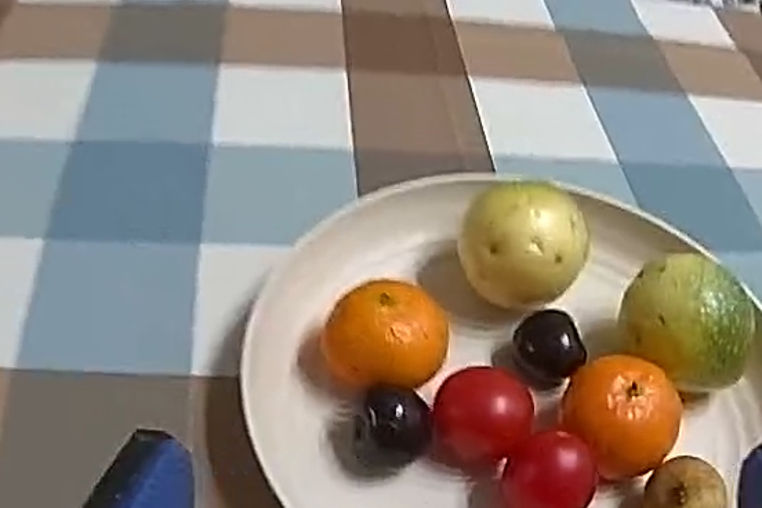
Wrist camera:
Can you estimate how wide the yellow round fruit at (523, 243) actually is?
Width-wise, the yellow round fruit at (523, 243) comes in at 4.9 centimeters.
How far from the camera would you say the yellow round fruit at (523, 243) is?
In this image, the depth of the yellow round fruit at (523, 243) is roughly 29.7 centimeters.
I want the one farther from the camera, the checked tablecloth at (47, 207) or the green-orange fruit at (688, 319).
Of the checked tablecloth at (47, 207) and the green-orange fruit at (688, 319), the camera is farther from the checked tablecloth.
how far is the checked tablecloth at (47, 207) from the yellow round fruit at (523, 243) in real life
The checked tablecloth at (47, 207) lies at a distance from the yellow round fruit at (523, 243) of about 19.8 centimeters.
